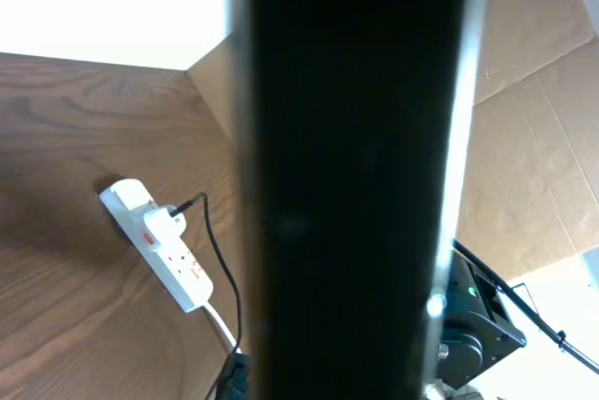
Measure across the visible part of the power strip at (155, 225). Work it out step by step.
True size ≈ 20.3 cm
Edge pixels: (121, 180), (208, 297)
Apparent size = √((208 − 121)² + (297 − 180)²) = 146 px
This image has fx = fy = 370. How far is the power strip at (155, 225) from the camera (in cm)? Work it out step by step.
Distance = focal length × true size / apparent size = 370 × 20.3 / 146 = 51.4 cm
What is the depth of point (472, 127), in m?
0.783
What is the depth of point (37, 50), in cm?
50.6
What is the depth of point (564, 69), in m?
0.710
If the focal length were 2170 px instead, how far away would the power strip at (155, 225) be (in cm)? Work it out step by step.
Distance = focal length × true size / apparent size = 2170 × 20.3 / 146 = 301.7 cm
